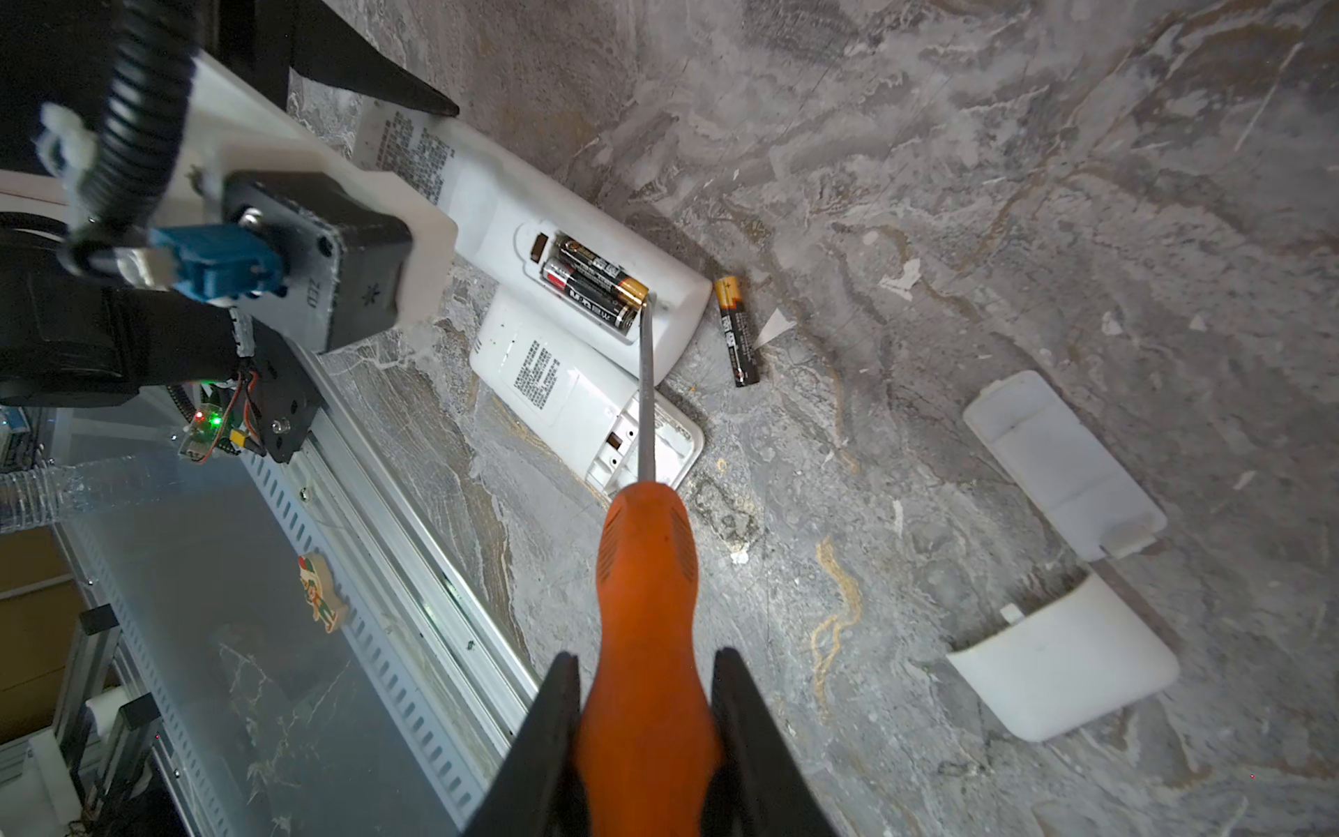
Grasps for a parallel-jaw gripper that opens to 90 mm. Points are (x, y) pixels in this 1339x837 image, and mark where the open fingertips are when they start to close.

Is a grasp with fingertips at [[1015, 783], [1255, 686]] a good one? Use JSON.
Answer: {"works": false, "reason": "misses"}

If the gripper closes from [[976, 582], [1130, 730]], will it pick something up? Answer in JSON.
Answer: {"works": true}

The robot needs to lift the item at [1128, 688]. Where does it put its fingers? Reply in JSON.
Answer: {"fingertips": [[977, 571], [1127, 738]]}

